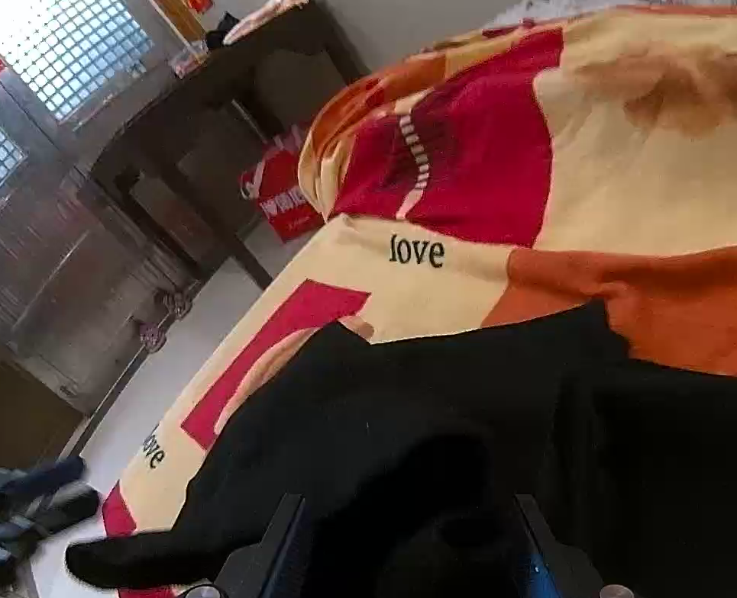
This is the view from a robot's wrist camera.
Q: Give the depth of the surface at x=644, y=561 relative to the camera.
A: 0.107 m
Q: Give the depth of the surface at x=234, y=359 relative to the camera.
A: 0.361 m
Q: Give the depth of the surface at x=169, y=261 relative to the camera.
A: 2.134 m
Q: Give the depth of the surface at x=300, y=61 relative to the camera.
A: 1.779 m
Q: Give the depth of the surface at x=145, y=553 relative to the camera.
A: 0.136 m
